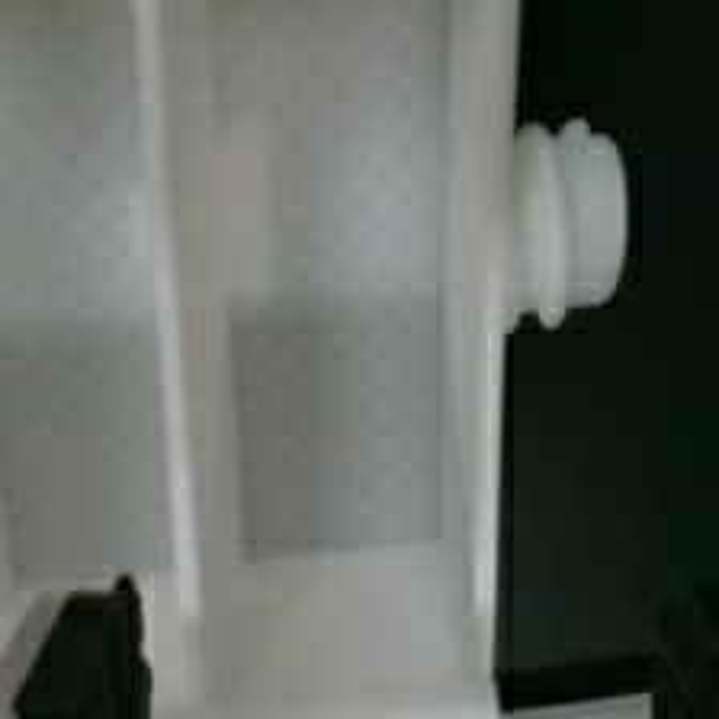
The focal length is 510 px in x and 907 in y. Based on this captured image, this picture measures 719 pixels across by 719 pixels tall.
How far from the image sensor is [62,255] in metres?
0.133

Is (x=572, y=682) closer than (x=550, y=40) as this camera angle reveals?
No

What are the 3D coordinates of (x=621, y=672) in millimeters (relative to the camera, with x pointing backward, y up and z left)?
(-166, -59, -84)

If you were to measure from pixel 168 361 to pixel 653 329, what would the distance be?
5.16 inches

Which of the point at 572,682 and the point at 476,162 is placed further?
the point at 572,682

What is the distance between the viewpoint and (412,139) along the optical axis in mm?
133

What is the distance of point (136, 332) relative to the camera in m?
0.138

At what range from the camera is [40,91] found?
12.6 centimetres

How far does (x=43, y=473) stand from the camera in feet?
0.468

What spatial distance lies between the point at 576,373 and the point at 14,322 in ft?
0.511

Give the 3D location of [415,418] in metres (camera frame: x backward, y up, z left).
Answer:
(-0.146, -0.011, -0.015)

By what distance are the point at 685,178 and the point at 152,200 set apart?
0.136 m

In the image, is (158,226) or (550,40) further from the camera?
(550,40)

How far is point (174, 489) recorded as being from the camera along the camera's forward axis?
0.332 ft

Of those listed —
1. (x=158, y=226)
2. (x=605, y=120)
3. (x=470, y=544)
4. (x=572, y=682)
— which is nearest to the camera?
(x=158, y=226)

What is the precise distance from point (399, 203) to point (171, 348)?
0.064 m

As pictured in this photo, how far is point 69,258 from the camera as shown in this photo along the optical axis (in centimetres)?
13.3

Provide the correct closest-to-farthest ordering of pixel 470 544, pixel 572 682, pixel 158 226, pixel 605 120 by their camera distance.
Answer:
pixel 158 226, pixel 470 544, pixel 605 120, pixel 572 682

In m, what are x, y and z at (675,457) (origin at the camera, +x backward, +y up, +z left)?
(-0.155, -0.018, -0.094)

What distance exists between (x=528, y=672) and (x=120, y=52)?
15.6 centimetres

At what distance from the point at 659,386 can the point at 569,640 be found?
2.07 inches

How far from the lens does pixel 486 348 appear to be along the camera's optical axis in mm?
103

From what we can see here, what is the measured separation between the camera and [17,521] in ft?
0.473
